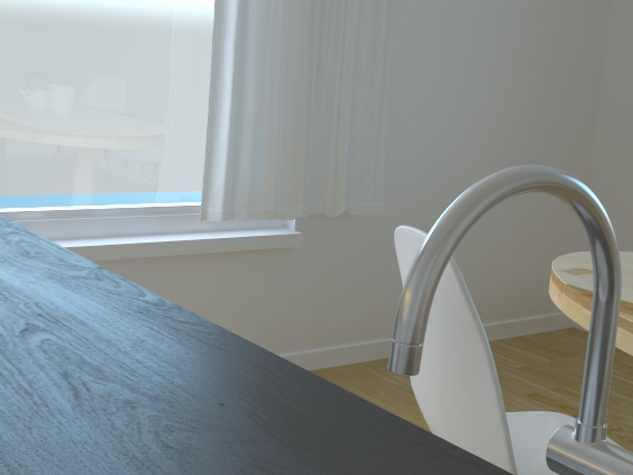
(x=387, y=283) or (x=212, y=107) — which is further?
(x=387, y=283)

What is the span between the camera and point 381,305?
398cm

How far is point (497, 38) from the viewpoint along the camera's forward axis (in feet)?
13.4

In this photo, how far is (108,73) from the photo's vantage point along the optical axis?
3151 mm

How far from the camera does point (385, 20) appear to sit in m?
3.59

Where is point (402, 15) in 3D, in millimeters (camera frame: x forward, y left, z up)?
(3744, -327, 846)

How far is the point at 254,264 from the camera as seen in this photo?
3549 millimetres

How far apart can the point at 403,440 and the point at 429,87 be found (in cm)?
332

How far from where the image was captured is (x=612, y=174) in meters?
4.55

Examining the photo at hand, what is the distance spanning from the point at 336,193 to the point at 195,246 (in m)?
0.57

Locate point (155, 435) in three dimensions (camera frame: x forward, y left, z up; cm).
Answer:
(66, 11, -13)

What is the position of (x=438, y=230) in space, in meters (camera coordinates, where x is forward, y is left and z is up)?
(0.42, -0.05, 0.00)

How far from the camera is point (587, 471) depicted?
508 mm

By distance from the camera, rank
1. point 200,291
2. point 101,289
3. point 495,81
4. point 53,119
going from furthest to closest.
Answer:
point 495,81 > point 200,291 > point 53,119 > point 101,289

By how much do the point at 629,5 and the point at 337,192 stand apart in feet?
5.91

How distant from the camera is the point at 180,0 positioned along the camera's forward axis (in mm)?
3255

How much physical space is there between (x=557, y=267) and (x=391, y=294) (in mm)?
1583

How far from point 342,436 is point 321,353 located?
315cm

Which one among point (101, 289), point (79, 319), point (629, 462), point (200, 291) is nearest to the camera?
point (629, 462)

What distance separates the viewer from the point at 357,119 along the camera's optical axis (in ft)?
11.9

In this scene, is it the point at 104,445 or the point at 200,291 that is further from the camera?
the point at 200,291

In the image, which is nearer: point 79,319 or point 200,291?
point 79,319

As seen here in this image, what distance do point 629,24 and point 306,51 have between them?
1826mm
